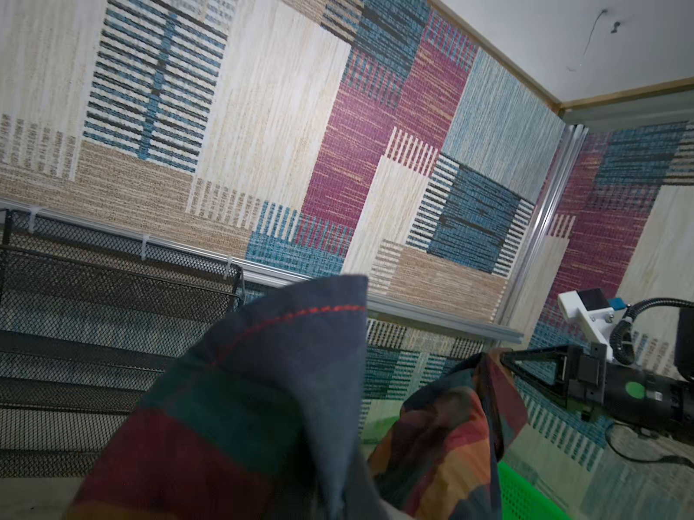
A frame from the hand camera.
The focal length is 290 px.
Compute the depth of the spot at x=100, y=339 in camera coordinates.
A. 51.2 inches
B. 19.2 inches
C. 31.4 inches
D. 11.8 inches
B
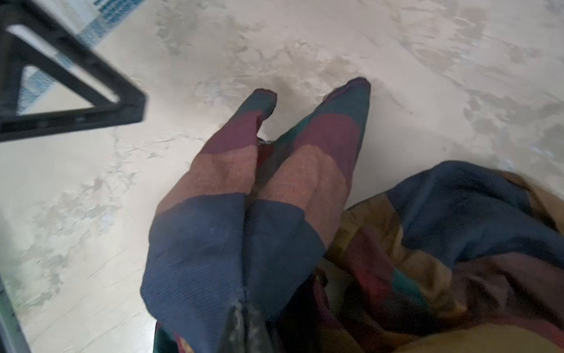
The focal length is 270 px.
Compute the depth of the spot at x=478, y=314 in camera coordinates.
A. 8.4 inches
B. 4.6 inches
A
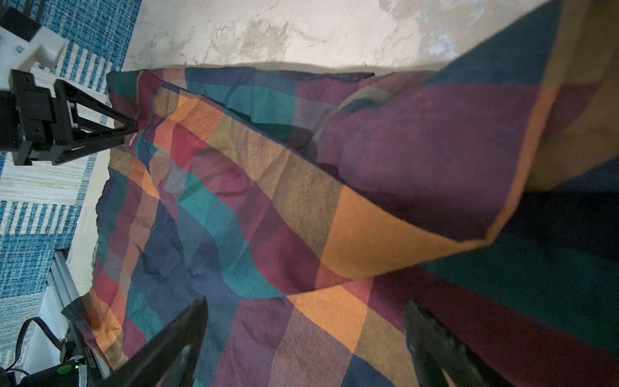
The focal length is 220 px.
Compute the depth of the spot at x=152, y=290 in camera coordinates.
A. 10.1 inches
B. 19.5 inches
A
